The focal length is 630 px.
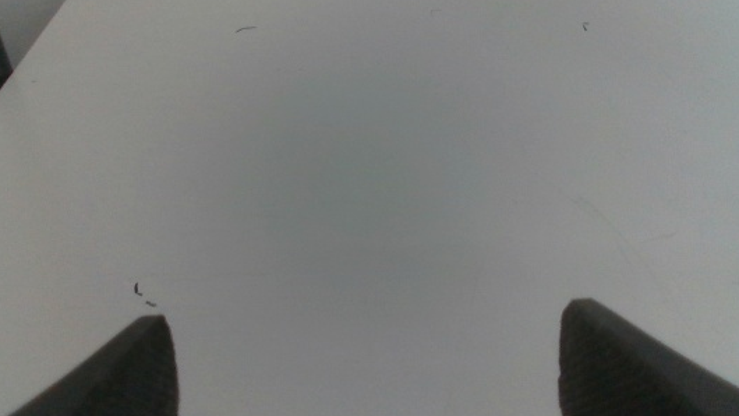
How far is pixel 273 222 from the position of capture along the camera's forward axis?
1.024 ft

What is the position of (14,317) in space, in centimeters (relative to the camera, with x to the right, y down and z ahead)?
(-15.0, 4.6, 26.6)

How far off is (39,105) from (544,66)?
1.076 ft

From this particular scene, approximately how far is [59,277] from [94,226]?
3.3 cm

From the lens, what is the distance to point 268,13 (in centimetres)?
48.9

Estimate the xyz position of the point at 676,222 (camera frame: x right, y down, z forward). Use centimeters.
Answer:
(15.3, 0.7, 31.8)

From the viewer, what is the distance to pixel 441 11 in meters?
0.50

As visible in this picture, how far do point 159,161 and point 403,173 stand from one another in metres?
0.14

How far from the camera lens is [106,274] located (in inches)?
11.21

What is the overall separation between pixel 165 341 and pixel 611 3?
0.50 m

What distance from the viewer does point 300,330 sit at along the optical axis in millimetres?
264

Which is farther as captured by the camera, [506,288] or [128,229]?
[128,229]

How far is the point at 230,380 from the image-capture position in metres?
0.25

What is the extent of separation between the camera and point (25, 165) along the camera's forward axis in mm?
342

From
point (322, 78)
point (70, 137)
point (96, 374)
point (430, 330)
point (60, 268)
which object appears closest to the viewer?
point (96, 374)

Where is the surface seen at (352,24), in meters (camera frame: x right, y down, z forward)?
(-0.013, -0.140, 0.477)

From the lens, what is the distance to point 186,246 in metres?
0.30

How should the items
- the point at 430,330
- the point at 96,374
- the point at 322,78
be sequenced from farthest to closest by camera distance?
the point at 322,78
the point at 430,330
the point at 96,374

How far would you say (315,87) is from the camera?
0.41 metres

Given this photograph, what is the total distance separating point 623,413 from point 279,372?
173 millimetres

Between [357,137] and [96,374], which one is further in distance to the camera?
[357,137]

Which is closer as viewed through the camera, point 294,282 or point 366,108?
point 294,282

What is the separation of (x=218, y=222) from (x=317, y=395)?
0.11 meters
